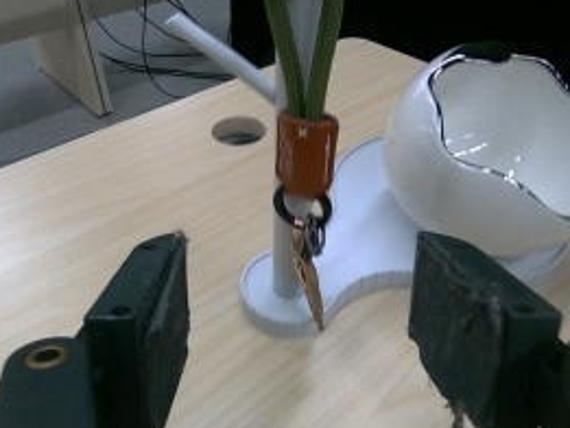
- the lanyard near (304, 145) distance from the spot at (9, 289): 22.5 centimetres
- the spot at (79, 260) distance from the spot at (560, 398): 30.3 centimetres
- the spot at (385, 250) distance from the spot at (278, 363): 10.4 centimetres
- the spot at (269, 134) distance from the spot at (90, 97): 137.7 centimetres
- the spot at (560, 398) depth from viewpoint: 6.8 centimetres
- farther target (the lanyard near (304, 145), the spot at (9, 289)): the spot at (9, 289)
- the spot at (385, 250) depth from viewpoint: 31.2 centimetres
